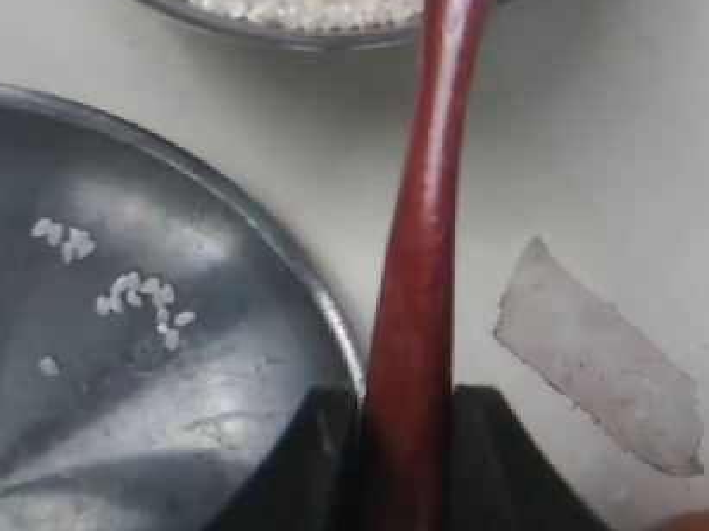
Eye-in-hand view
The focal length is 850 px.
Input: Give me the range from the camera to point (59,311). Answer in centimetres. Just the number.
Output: 21.0
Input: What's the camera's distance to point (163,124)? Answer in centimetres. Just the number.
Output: 20.7
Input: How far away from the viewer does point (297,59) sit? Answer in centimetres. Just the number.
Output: 21.0
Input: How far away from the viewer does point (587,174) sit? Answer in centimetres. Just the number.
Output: 23.1
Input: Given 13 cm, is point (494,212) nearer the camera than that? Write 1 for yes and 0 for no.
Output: 0
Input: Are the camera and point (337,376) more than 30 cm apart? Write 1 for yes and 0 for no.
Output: 0
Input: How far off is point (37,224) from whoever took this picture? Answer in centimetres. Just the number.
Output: 20.3
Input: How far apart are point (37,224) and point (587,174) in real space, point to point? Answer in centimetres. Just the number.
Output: 14.1
